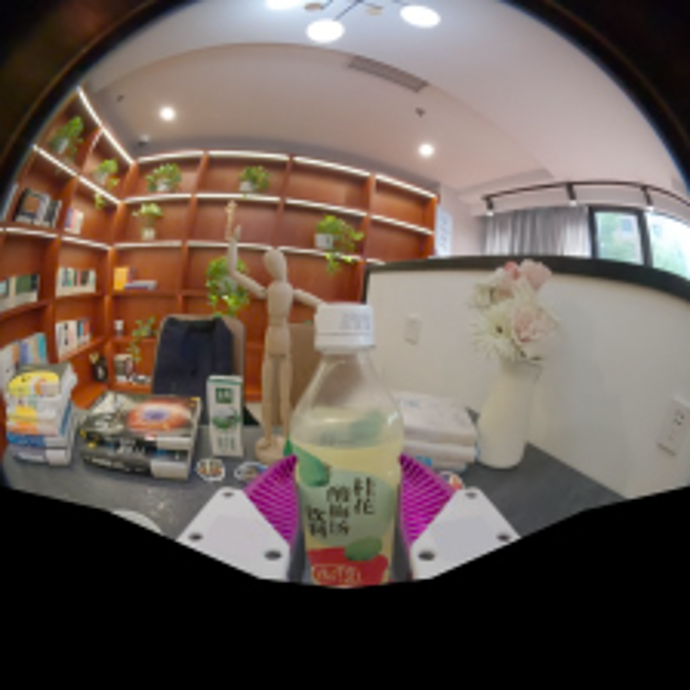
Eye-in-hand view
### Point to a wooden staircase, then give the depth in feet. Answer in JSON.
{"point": null, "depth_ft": null}

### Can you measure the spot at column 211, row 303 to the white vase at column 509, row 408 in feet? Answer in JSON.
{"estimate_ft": 7.0}

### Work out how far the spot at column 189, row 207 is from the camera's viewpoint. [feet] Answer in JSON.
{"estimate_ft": 5.9}

